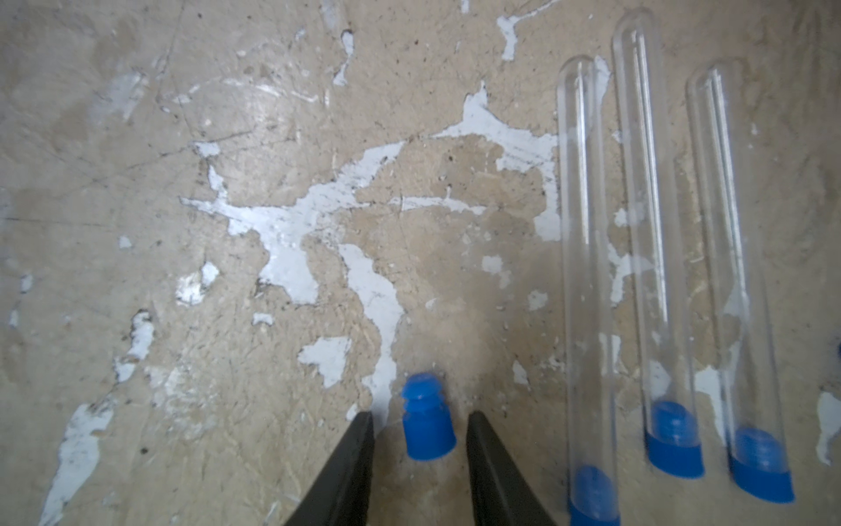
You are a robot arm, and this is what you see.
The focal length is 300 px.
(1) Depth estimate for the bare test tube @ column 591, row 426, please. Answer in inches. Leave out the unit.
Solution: 4.5
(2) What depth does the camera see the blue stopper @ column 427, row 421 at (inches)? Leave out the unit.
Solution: 3.6
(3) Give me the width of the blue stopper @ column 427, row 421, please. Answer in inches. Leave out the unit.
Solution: 0.6
